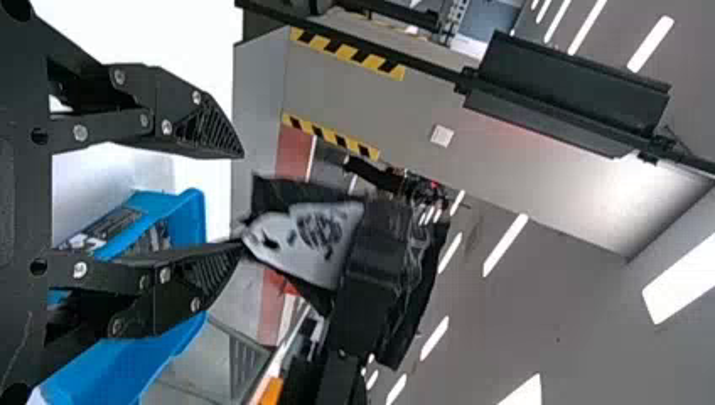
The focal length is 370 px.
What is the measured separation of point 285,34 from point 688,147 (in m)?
2.756

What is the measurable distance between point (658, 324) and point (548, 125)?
4.658 ft

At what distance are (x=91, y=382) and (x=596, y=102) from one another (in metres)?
1.733

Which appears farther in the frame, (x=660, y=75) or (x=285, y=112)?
(x=660, y=75)

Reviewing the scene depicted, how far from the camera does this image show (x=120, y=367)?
0.517 metres

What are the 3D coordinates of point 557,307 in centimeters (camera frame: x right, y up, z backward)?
(166.5, -89.4, -302.9)

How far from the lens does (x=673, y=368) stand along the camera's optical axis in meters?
1.846

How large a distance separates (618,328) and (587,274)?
619 mm

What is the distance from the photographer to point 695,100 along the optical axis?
8.343ft

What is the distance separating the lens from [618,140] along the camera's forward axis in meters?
1.429

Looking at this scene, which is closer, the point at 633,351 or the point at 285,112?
the point at 633,351

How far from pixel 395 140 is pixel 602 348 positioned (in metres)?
1.931

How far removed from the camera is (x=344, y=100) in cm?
252.3

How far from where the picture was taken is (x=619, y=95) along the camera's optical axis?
1.418 metres

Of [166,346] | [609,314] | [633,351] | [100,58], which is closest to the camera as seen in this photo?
[100,58]

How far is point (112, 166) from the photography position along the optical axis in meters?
0.414

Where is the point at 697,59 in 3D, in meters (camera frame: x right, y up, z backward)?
(2.536, 1.057, -2.709)

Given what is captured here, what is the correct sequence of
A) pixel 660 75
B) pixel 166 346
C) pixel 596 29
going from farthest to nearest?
pixel 596 29
pixel 660 75
pixel 166 346

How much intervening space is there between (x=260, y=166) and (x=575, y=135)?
2040 millimetres

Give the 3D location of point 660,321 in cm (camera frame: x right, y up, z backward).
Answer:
(169.7, -67.7, -202.9)

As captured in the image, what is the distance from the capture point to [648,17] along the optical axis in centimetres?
371.4

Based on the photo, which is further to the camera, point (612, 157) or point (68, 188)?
point (612, 157)

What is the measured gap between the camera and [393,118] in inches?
97.99
